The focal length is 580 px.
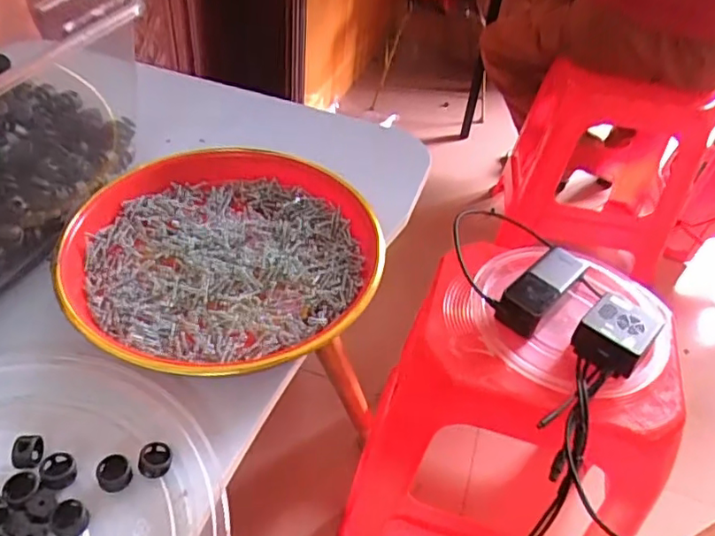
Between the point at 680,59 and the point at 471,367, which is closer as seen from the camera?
the point at 471,367

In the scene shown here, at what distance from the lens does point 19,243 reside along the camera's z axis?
37.1 centimetres

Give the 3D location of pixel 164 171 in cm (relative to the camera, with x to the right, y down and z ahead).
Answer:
(-15.6, -7.8, 46.2)

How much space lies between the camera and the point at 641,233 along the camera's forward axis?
141.5 cm

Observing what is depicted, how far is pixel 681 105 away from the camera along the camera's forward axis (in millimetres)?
1298

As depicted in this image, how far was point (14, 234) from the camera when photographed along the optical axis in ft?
1.231

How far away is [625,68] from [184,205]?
1107mm

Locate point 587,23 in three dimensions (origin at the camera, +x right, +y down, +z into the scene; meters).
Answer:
(0.473, -0.505, 1.200)

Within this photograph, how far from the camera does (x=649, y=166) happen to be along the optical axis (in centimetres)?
162.5

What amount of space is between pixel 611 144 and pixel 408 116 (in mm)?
670

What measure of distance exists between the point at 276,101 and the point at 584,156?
4.342 feet

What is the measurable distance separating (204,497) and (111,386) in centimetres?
9.1

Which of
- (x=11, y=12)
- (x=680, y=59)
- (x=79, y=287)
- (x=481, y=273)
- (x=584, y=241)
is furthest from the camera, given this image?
(x=584, y=241)

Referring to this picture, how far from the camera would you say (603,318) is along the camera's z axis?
67.8 cm

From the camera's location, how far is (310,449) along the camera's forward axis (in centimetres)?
106.9

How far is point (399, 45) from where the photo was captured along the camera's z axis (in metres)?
2.102

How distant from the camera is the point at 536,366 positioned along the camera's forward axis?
686mm

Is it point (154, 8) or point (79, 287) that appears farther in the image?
point (154, 8)

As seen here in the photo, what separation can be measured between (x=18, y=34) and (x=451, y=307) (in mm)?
578

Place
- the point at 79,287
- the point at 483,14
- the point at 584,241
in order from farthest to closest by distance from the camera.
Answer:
the point at 483,14 → the point at 584,241 → the point at 79,287

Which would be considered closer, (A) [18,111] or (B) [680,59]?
(A) [18,111]

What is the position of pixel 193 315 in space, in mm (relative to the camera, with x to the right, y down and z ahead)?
(-109, 31, 382)

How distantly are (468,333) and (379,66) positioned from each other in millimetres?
1649
